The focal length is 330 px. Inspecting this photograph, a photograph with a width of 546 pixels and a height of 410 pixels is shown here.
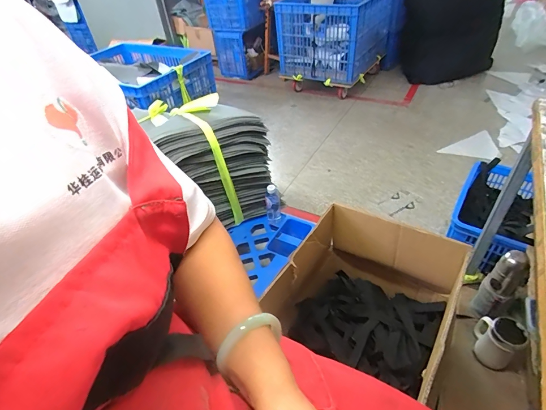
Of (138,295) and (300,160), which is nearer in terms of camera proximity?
(138,295)

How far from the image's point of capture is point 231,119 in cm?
117.0

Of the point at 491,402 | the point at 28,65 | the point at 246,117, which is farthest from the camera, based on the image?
the point at 246,117

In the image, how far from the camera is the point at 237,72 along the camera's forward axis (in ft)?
8.933

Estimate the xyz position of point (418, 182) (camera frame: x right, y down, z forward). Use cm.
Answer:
(75.2, -11.5, 168.2)

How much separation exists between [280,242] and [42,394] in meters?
1.173

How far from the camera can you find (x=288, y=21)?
2.179m

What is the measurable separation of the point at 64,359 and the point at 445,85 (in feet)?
9.136

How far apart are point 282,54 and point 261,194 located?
4.912ft

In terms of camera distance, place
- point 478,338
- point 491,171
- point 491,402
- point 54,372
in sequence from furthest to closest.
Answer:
point 491,171 → point 478,338 → point 491,402 → point 54,372

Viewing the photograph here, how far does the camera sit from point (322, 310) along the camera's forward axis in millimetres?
954

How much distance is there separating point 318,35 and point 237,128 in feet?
4.563

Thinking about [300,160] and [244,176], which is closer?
[244,176]

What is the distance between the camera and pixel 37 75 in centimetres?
17.4

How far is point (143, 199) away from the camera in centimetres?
21.1

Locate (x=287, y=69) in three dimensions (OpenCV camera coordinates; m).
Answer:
(0.105, -0.997, 2.405)

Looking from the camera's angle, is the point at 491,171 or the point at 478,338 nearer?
the point at 478,338

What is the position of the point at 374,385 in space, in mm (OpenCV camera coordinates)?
(116, 207, 374)

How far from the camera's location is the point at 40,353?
0.131 m

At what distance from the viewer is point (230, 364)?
27.7 cm

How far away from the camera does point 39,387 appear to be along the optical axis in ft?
0.410

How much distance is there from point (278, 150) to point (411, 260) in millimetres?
1314

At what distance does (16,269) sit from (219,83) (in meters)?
2.783
